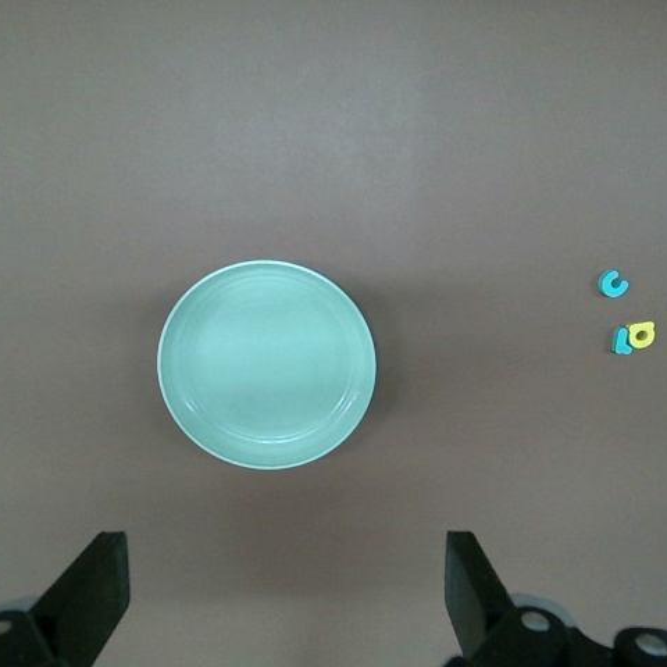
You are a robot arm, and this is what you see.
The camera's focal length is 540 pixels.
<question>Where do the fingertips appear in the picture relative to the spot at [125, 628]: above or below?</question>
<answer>above</answer>
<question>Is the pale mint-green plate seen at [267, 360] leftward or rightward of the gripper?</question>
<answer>left</answer>
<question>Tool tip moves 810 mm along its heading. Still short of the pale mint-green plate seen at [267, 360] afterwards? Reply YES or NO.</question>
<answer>NO</answer>
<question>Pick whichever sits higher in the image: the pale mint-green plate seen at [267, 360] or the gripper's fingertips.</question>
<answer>the pale mint-green plate seen at [267, 360]</answer>
